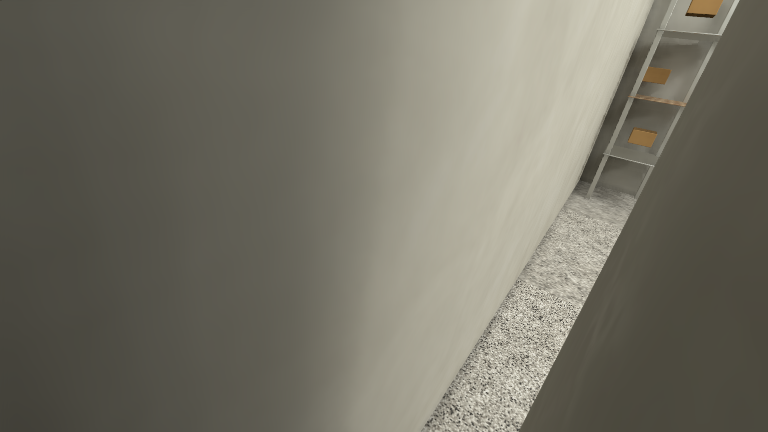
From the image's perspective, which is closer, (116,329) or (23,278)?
(23,278)

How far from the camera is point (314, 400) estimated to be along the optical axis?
404 mm

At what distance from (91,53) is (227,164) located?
0.252 feet

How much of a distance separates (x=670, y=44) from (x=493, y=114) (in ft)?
12.264

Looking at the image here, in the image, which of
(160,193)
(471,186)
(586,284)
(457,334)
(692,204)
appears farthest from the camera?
(586,284)

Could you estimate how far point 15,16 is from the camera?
0.115m

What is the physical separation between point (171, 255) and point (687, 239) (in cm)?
22.1

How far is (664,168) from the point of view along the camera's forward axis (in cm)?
17.0

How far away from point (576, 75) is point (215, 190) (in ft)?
3.996

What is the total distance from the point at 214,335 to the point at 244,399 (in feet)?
0.298

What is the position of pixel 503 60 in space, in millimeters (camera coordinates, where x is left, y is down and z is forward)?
(-175, -228, 508)

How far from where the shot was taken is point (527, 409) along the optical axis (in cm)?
125.5

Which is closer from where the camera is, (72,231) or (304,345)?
(72,231)

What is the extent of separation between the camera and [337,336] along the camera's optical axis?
0.393 meters

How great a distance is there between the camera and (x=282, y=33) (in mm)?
198

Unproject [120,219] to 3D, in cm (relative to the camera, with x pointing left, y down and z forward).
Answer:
(12.4, 0.2, 16.4)

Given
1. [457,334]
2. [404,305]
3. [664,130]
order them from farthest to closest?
[664,130], [457,334], [404,305]

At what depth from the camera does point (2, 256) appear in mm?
134

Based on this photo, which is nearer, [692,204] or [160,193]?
[692,204]

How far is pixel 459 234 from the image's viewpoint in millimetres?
654

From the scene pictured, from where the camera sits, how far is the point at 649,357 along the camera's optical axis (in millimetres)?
79

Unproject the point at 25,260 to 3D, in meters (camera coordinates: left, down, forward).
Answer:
(0.145, 0.018, 0.140)

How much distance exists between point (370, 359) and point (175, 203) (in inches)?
15.75
